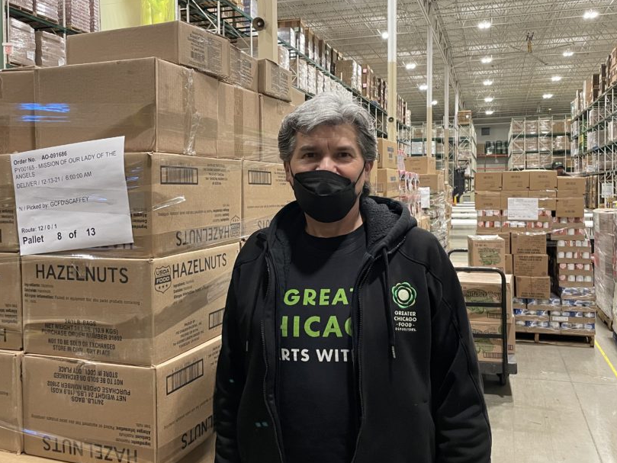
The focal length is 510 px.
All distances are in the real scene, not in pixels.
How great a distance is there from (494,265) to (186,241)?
5.10 metres

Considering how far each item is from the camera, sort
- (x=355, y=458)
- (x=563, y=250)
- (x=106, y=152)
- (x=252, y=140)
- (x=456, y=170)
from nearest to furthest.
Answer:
(x=355, y=458)
(x=106, y=152)
(x=252, y=140)
(x=563, y=250)
(x=456, y=170)

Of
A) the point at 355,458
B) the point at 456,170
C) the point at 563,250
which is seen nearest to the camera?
the point at 355,458

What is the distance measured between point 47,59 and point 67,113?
5.19 meters

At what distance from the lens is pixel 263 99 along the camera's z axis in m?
2.26

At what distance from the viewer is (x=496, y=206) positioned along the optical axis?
7014mm

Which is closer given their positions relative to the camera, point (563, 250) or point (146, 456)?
point (146, 456)

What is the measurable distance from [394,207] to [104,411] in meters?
1.10

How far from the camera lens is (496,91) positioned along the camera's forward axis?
1101 inches

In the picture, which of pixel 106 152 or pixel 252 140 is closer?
pixel 106 152

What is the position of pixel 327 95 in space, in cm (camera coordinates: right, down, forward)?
(6, -40, 148)

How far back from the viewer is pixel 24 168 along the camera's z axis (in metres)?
1.63

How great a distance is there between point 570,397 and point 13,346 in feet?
15.7

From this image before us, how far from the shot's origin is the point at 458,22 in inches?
672

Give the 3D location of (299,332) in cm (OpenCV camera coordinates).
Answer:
(-2, 27, 137)

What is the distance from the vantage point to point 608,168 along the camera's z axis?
14.0 meters

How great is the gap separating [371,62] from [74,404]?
23574mm

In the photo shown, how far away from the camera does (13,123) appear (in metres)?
1.68

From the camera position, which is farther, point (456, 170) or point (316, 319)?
point (456, 170)

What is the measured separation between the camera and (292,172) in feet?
4.85

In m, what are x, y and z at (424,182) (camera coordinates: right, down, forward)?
(2.59, -1.10, 11.33)

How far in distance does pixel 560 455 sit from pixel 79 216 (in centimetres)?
377

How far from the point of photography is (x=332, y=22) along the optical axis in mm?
17501
